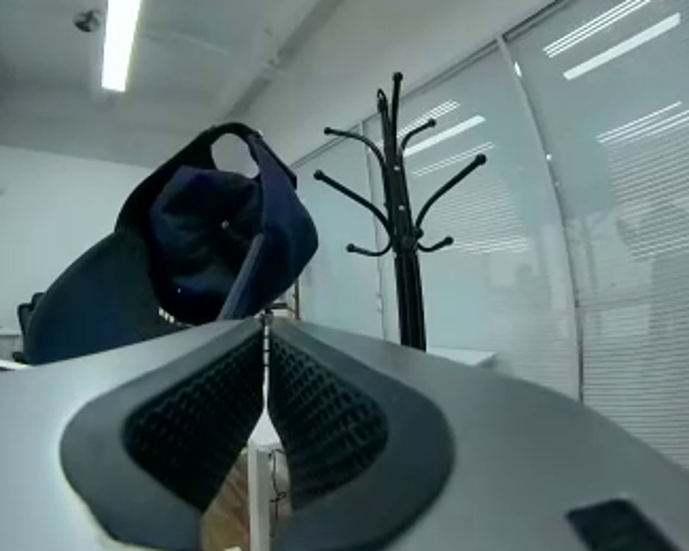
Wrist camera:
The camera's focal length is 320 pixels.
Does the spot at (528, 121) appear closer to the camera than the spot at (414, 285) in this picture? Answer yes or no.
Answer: No
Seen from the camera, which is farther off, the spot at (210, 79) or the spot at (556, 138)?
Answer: The spot at (210, 79)
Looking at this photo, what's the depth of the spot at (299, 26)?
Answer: 7.0 ft
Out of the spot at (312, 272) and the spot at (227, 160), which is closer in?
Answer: The spot at (312, 272)
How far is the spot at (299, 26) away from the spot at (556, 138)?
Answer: 7.2 ft
